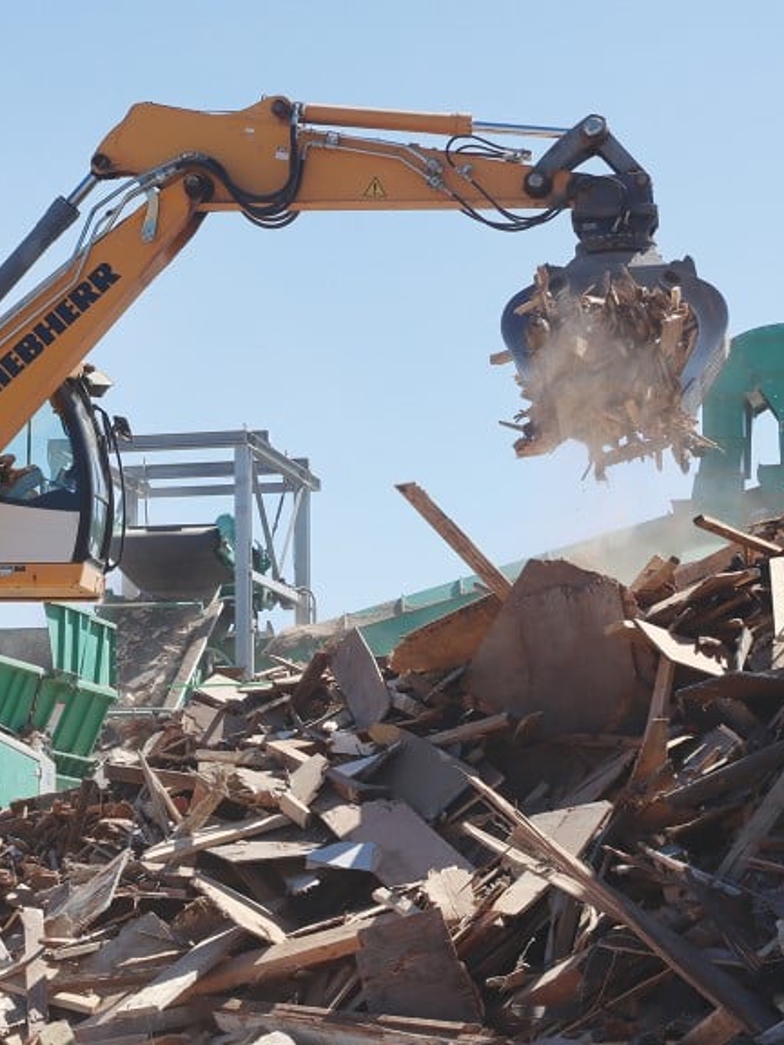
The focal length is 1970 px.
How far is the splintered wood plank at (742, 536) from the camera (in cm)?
844.1
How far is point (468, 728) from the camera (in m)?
8.109
